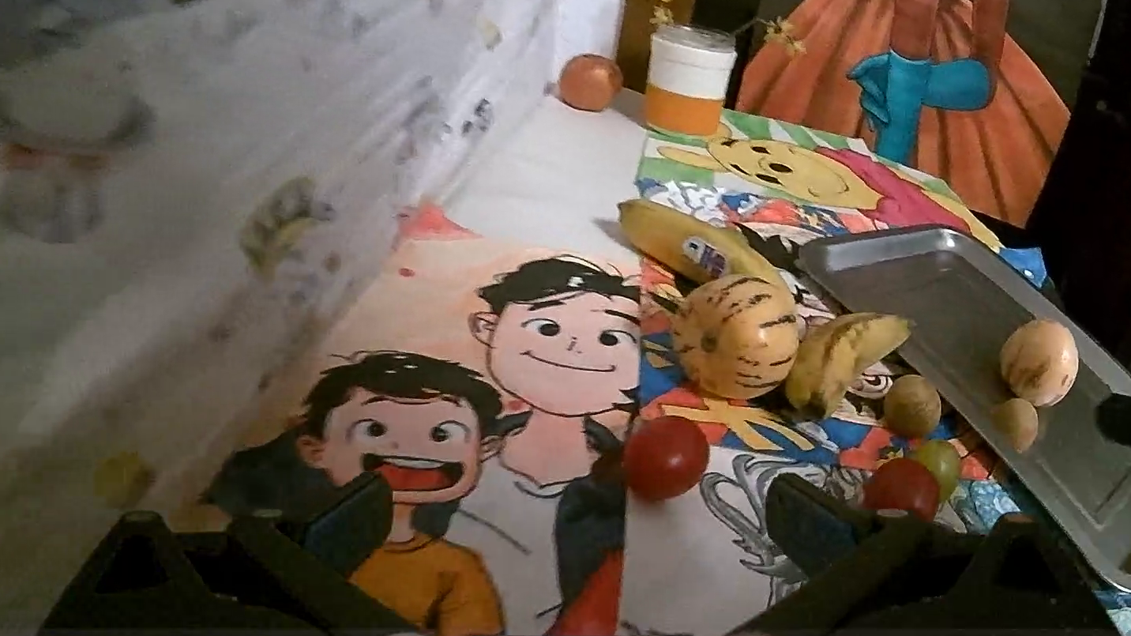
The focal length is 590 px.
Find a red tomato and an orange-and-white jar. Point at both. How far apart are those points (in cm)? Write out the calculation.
Red tomato: pixel (664, 457), depth: about 18.8 cm
Orange-and-white jar: pixel (691, 84), depth: about 51.1 cm
Gap in the image plane: about 28.8 cm
Depth gap = 51.1 - 18.8 = 32.3 cm
Straight-line distance = sqrt(gap in the image plane^2 + depth gap^2) = sqrt(28.8^2 + 32.3^2) = 43.3 cm
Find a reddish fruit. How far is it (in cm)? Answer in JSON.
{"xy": [591, 81], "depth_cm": 54.8}
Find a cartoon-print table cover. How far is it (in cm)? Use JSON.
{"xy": [554, 348], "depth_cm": 26.2}
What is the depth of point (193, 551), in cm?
8.0
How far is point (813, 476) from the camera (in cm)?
21.5
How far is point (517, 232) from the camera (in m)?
0.34
